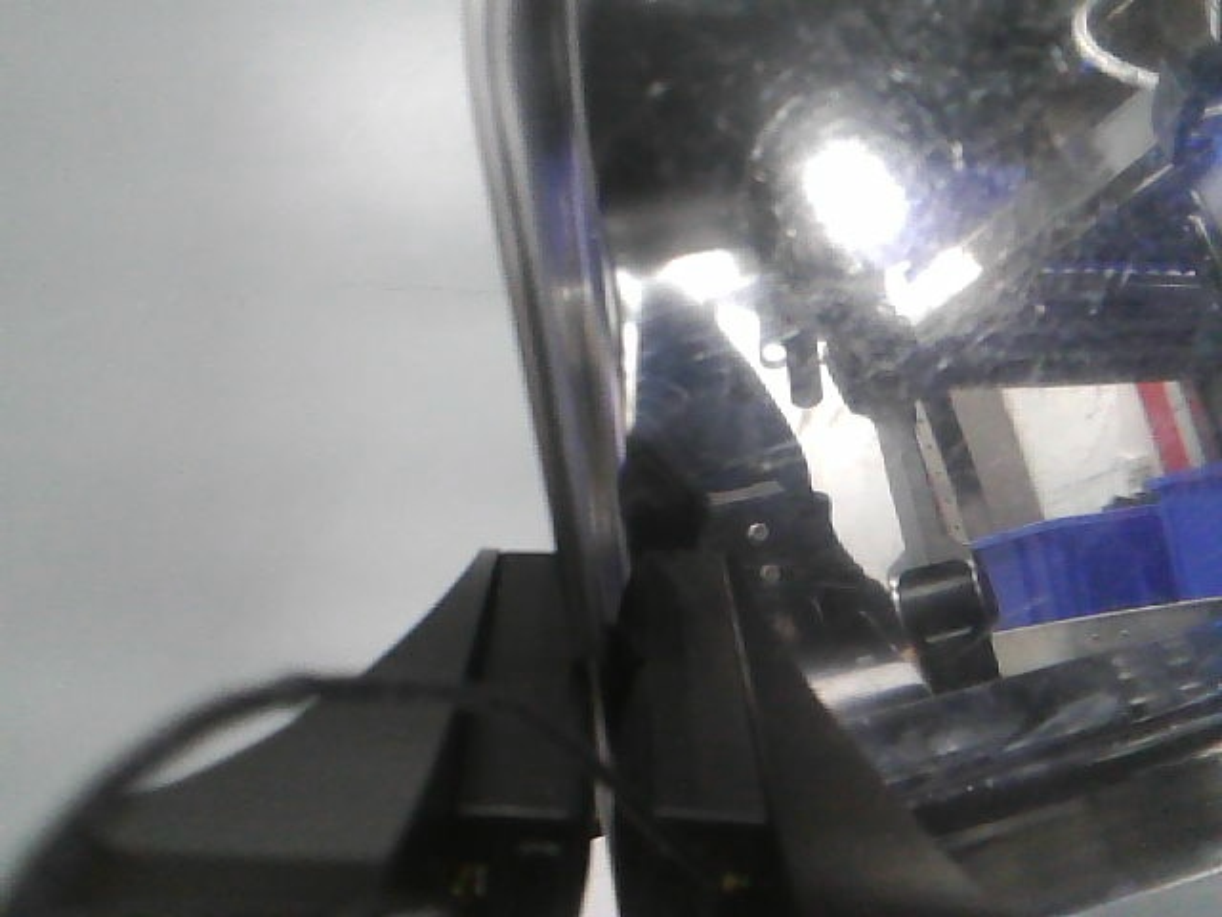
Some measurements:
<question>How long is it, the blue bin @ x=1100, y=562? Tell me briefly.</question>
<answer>Estimated 4.8 centimeters.</answer>
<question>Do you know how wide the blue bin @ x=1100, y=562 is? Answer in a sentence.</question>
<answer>My estimate is 2.5 centimeters.</answer>
